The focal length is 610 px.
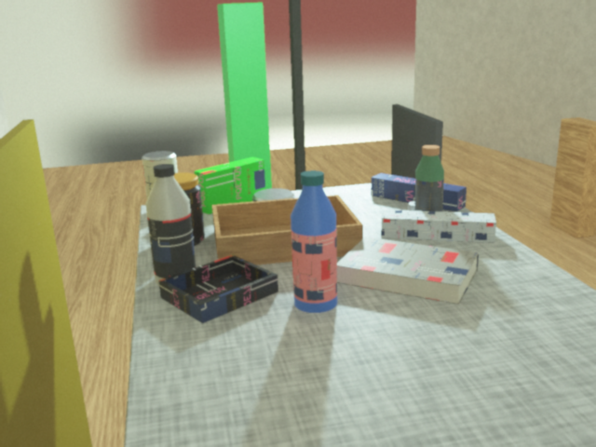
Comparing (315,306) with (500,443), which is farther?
(315,306)

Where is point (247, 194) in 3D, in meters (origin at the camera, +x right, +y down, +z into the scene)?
(-0.107, -0.062, 1.291)

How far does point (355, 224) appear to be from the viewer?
995 millimetres

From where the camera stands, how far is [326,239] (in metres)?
0.80

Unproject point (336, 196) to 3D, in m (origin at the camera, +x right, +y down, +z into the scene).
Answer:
(0.072, -0.049, 1.143)

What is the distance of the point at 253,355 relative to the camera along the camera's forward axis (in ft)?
2.40

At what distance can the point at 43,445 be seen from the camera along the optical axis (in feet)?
3.36

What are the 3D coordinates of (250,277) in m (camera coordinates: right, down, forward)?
(-0.071, 0.081, 0.924)

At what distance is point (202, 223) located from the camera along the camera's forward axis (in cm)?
107.8

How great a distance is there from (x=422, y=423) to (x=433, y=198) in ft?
1.88

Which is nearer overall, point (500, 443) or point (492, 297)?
point (500, 443)

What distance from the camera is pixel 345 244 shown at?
100.1 centimetres

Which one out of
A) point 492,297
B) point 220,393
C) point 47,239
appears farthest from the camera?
point 47,239

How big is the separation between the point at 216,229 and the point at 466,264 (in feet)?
1.29

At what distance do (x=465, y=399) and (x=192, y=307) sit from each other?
37.1 cm

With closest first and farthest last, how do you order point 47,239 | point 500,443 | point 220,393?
1. point 500,443
2. point 220,393
3. point 47,239

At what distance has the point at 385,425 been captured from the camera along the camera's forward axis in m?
0.60

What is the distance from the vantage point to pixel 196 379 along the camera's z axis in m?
0.69

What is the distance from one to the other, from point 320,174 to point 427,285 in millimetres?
221

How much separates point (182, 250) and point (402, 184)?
1.758 ft

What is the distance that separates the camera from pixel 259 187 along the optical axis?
1.31 metres

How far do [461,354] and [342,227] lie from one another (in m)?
0.33

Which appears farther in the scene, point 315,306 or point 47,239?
point 47,239
